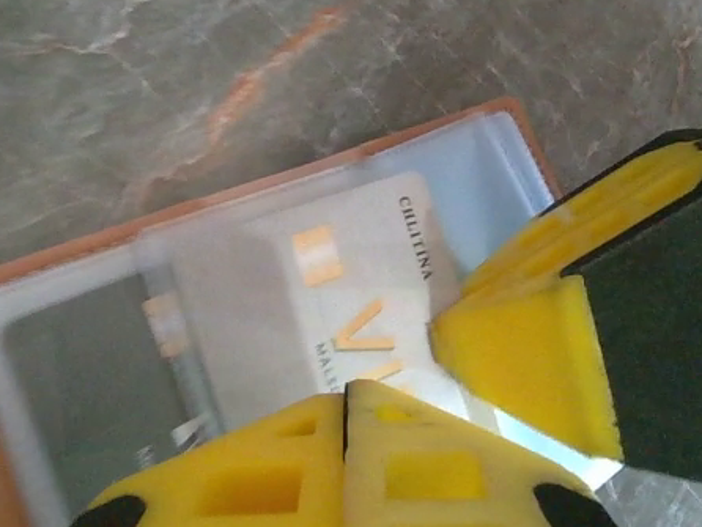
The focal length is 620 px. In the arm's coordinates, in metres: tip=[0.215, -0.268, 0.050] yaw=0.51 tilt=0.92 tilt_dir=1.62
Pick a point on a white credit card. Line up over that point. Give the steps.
White credit card: at (309, 298)
Where the gripper would land: (258, 415)
Gap right in the picture ≈ 0.001 m
Gap up in the picture ≈ 0.021 m
Picture right, in the arm's axes = (cos(yaw), sin(yaw)) = (cos(0.51), sin(0.51)) = (0.873, 0.488)
Picture up, in the arm's axes = (-sin(yaw), cos(yaw)) = (-0.488, 0.873)
Move = gap right × picture right + gap up × picture up = 0.001 × (0.873, 0.488) + 0.021 × (-0.488, 0.873) = (-0.009, 0.019) m
Target = tip + move = (0.215, -0.268) + (-0.009, 0.019) = (0.206, -0.249) m
Length of the move = √((-0.009)² + 0.019²) = 0.021 m
Lined up before the move (within 0.02 m)? 0.021 ≥ 0.02, so no
